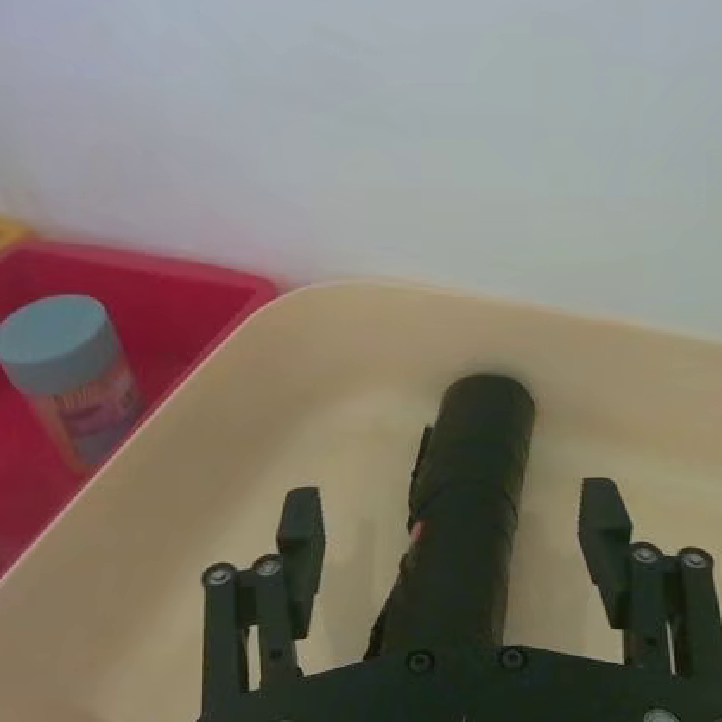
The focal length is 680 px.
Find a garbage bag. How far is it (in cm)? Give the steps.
Location: (465, 501)
Endpoints: (410, 510), (513, 534)
Size in the image = sqrt((513 - 410)**2 + (534 - 510)**2) = 106 px
Actual size ~ 4.2 cm
Distance from the camera = focal length * actual size / size in the image = 680 * 4.2 / 106 = 26.9 cm
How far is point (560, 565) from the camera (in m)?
0.294
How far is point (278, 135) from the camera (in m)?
0.318
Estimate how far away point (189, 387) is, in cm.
28.0
